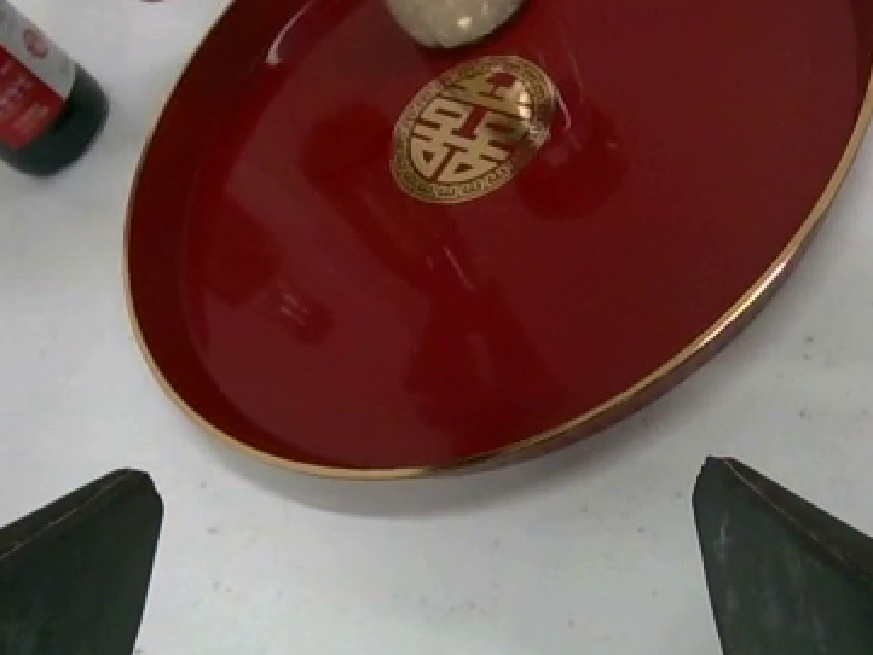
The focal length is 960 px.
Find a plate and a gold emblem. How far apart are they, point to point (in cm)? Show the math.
Plate: pixel (363, 310), depth ~ 35.2 cm
Gold emblem: pixel (477, 122), depth ~ 37.0 cm
Gap across the image ~ 8.5 cm
Depth gap = 37.0 - 35.2 = 1.8 cm
Distance = sqrt(gap across the image**2 + depth gap**2) = sqrt(8.5**2 + 1.8**2) = 8.7 cm
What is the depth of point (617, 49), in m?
0.35
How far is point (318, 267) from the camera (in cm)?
37.3
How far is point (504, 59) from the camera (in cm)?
37.8
